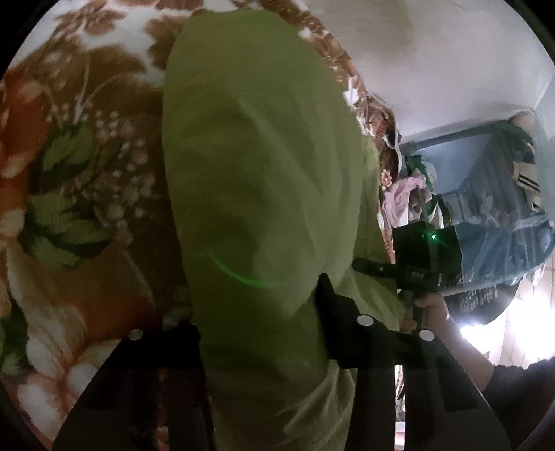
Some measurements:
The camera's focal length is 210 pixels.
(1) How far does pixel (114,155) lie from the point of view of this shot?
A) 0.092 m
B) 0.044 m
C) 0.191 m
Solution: A
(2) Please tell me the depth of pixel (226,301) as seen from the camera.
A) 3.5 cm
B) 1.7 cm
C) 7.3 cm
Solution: C
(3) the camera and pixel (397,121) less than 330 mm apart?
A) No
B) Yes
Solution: A
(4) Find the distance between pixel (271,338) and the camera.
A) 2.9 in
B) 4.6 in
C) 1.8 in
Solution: A
